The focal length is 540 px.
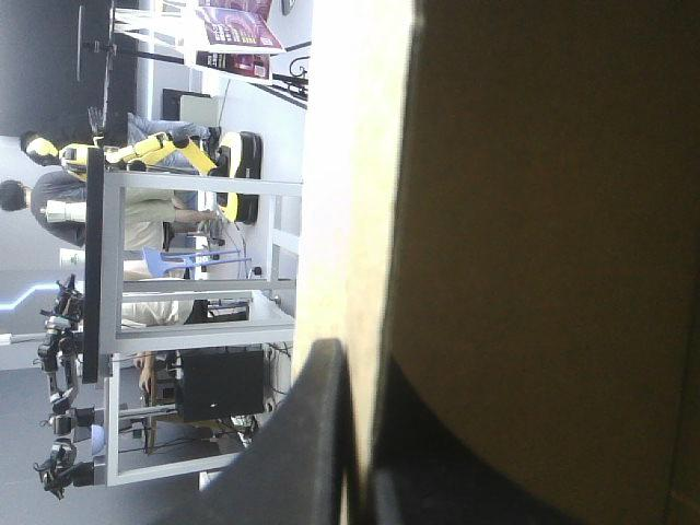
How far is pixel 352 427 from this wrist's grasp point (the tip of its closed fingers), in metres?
0.03

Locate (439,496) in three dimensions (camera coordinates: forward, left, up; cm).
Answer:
(6.3, -1.1, -3.0)

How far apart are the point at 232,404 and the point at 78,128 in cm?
277.3

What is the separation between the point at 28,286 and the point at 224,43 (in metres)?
3.67

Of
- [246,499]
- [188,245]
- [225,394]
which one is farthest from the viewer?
[188,245]

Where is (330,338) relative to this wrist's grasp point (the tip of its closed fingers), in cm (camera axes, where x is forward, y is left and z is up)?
(-0.4, 0.5, 0.9)

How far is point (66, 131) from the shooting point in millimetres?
4615

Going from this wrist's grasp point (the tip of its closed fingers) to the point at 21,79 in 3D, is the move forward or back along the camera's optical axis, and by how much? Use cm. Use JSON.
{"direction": "forward", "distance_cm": 427.1}

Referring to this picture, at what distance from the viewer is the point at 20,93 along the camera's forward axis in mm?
4411

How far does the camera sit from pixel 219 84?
18.910 ft

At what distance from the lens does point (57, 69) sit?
177.50 inches

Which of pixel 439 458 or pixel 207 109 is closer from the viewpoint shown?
pixel 439 458

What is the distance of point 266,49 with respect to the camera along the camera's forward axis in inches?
106.43

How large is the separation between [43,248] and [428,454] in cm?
569.9

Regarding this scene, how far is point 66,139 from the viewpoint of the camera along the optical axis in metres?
4.60

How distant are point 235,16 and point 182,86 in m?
3.13

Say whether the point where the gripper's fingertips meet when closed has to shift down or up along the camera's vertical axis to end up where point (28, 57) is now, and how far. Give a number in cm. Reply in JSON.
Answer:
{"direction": "up", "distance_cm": 146.2}

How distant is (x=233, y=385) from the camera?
11.685 ft

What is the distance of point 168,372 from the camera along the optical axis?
3.67m

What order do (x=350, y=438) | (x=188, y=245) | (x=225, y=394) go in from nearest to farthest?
(x=350, y=438) → (x=225, y=394) → (x=188, y=245)

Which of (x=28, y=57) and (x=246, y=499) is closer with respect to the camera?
(x=246, y=499)

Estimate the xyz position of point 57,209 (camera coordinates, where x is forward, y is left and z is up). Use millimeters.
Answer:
(3747, 1977, 180)

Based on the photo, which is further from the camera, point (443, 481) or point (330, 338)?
point (330, 338)

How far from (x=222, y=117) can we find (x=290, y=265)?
2.45m

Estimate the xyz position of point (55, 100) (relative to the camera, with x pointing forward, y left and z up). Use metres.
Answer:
(4.557, 2.420, 1.133)

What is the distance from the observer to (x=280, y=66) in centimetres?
329.5
